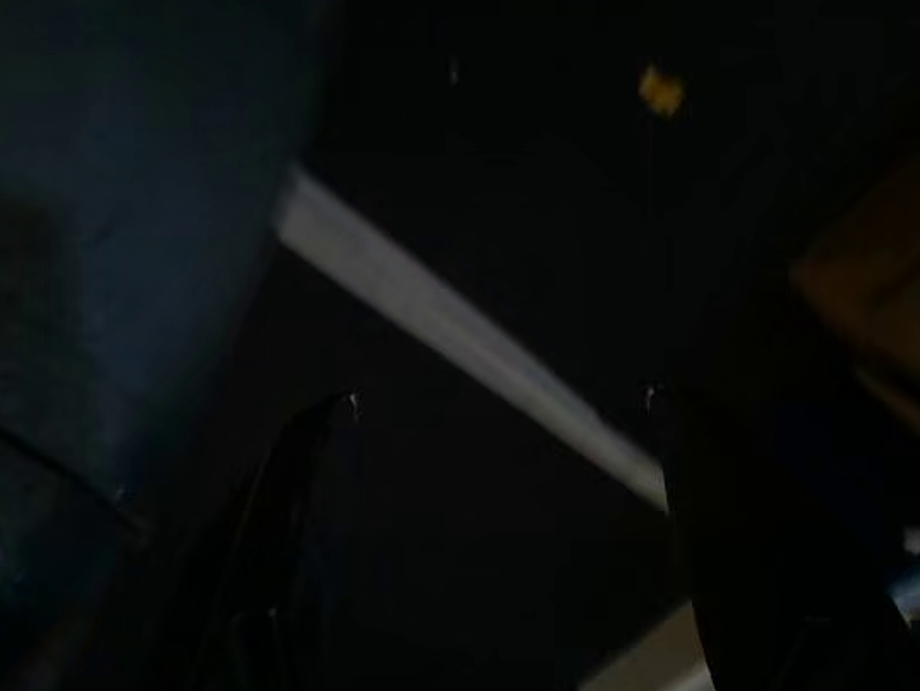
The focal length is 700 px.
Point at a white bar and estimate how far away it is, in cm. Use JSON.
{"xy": [446, 330], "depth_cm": 59.0}
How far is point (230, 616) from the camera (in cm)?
6.6
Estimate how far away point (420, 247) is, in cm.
55.5
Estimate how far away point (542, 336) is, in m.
0.614
